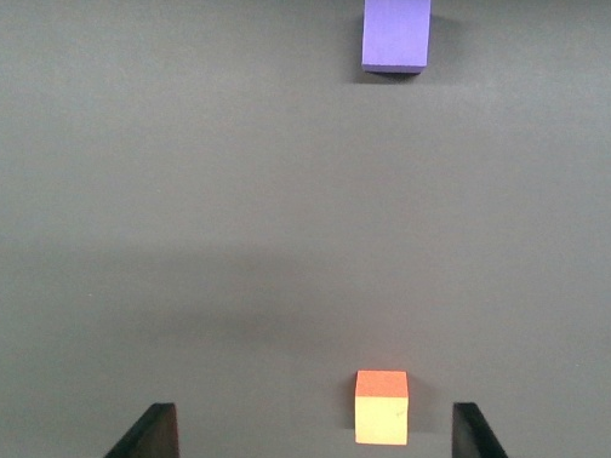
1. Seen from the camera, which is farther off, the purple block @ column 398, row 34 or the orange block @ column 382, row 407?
The orange block
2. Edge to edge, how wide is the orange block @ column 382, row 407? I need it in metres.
0.063 metres
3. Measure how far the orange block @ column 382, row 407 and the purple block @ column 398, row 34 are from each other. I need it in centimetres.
39.9 centimetres
